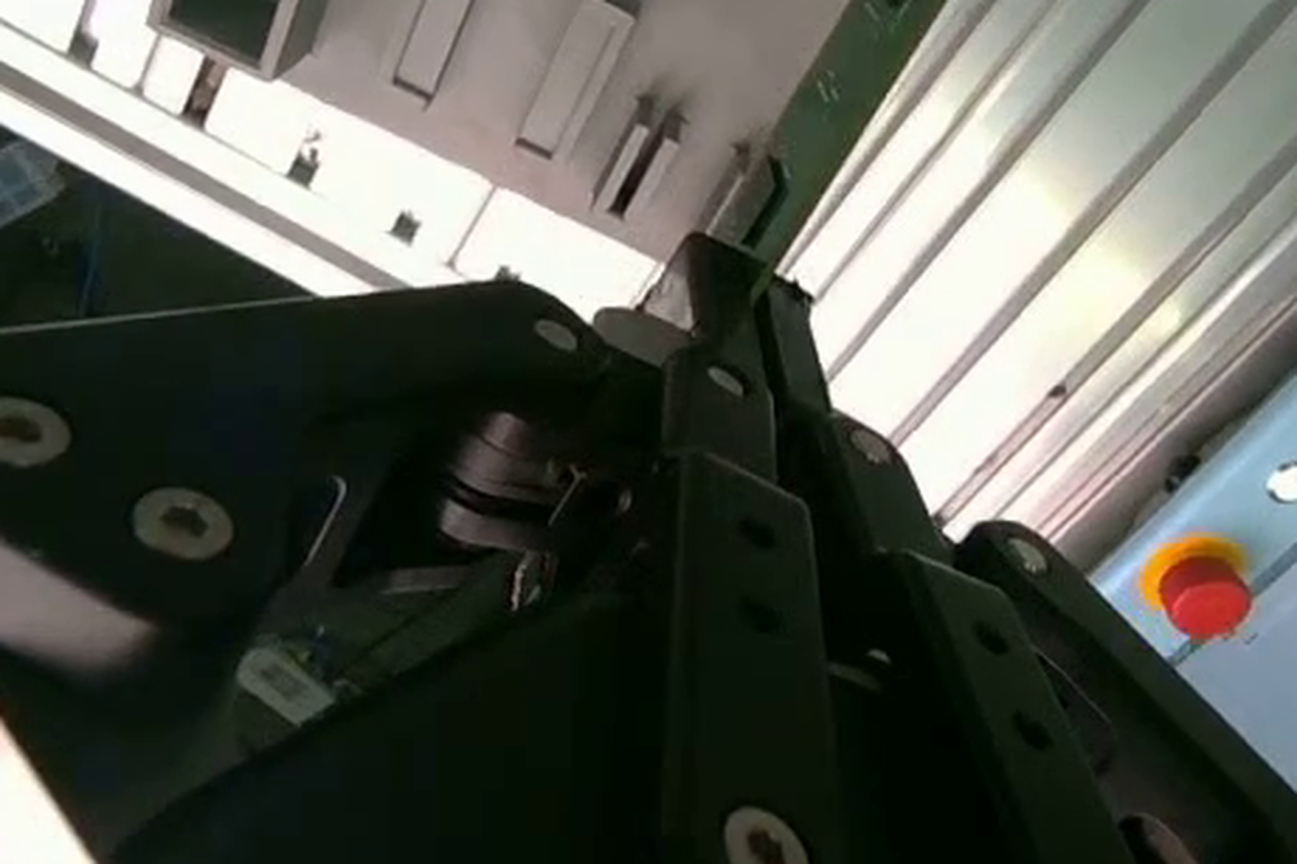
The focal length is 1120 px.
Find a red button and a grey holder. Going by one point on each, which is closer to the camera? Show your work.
Red button: at (1208, 598), depth: about 39.3 cm
Grey holder: at (246, 32), depth: about 33.0 cm
Compare the depths: 33.0 < 39.3
Closer: grey holder
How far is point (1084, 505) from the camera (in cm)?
45.0
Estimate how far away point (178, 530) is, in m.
0.072
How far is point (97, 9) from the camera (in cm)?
36.2
